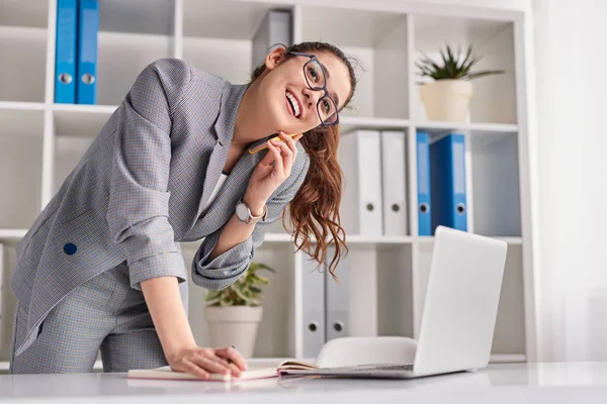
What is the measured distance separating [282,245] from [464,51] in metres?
1.08

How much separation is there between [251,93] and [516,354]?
63.4 inches

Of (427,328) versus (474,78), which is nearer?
(427,328)

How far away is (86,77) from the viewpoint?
2.32 m

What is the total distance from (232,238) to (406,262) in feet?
3.93

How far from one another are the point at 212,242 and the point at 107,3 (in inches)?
50.8

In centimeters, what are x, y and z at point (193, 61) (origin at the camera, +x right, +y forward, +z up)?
(-40, 269, 51)

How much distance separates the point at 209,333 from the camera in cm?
244

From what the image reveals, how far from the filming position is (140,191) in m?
1.08

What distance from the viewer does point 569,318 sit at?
2.51 meters

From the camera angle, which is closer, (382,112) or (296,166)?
(296,166)

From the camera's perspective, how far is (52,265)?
51.6 inches

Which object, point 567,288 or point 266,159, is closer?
point 266,159

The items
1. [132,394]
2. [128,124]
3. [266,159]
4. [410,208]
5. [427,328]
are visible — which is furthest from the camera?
[410,208]

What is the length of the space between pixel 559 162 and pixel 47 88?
172 cm

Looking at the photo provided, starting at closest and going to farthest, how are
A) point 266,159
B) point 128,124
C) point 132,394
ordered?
point 132,394, point 128,124, point 266,159

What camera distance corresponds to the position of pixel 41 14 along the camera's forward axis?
96.7 inches

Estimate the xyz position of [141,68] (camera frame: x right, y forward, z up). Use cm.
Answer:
(-57, 262, 47)

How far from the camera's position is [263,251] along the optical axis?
262 centimetres

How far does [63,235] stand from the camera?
1322 mm

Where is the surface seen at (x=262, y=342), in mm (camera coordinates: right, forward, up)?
(-145, 2617, -499)

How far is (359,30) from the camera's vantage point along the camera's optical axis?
268cm

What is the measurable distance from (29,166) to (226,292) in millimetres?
802
